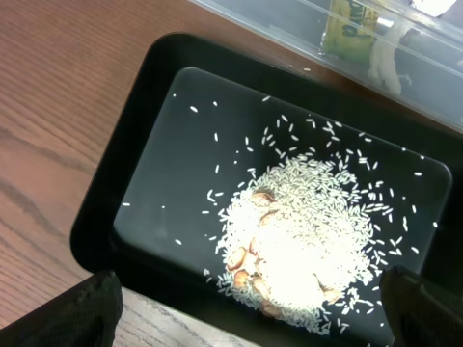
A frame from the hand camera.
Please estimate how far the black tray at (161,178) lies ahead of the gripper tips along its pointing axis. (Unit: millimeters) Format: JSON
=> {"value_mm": 163}
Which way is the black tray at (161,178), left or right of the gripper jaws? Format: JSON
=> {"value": "left"}
